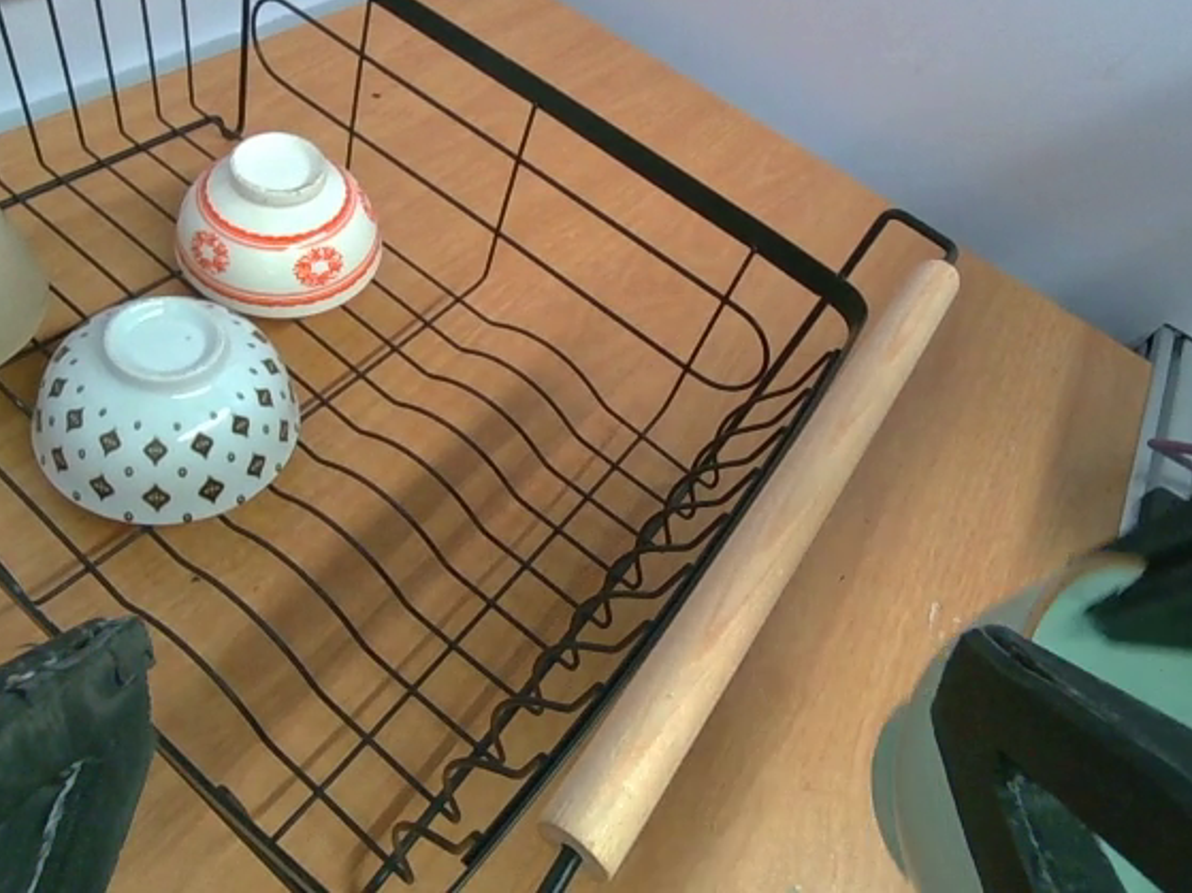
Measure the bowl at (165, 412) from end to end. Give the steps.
Real size ≈ 9.9 cm
Edges: (165, 297), (165, 523)
Size in pixels = 523 - 297 = 226 px
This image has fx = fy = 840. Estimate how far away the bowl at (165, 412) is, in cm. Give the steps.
Depth = focal length · real size / size in pixels = 840 · 9.9 / 226 = 36.8 cm
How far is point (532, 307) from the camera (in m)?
0.529
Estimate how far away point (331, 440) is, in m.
0.429
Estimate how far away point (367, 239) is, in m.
0.467
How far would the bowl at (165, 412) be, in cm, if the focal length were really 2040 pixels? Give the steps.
Depth = focal length · real size / size in pixels = 2040 · 9.9 / 226 = 89.4 cm
